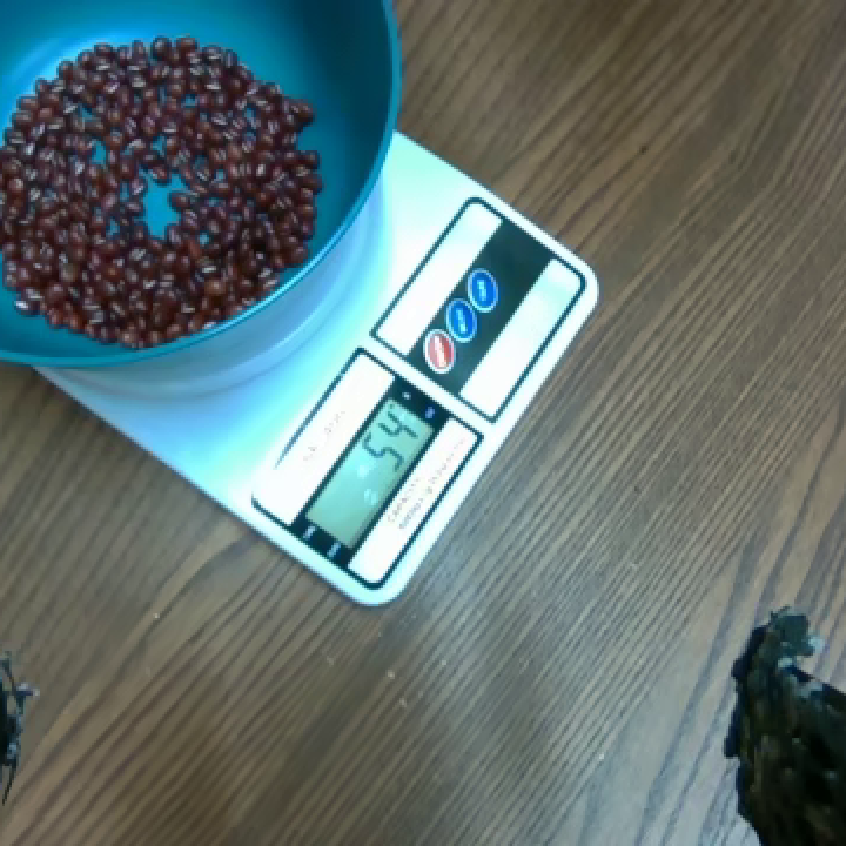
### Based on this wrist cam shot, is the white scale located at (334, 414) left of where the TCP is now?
Yes.

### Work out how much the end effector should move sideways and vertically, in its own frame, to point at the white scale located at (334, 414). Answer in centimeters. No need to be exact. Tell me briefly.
Move 2 centimeters to the left and 4 centimeters down.

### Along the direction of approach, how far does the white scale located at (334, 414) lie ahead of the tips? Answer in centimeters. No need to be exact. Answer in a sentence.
Only counting the approach direction, the white scale located at (334, 414) is forward of the fingertip plane by 17 centimeters.

